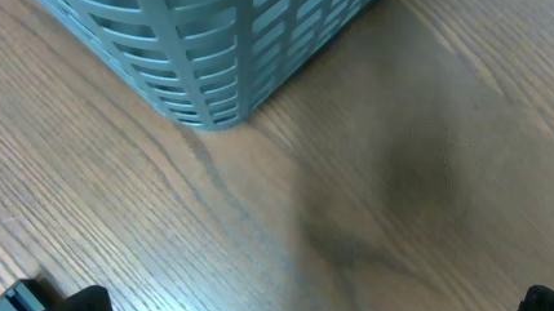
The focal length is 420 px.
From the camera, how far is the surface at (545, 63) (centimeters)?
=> approximately 38.6 cm
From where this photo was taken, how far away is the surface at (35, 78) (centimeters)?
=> approximately 36.6 cm
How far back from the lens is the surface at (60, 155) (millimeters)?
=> approximately 348 mm
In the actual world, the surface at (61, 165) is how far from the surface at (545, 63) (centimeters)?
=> approximately 44.4 cm
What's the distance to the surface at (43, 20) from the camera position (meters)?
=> approximately 0.381 m
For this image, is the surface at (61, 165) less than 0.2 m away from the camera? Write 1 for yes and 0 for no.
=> 0
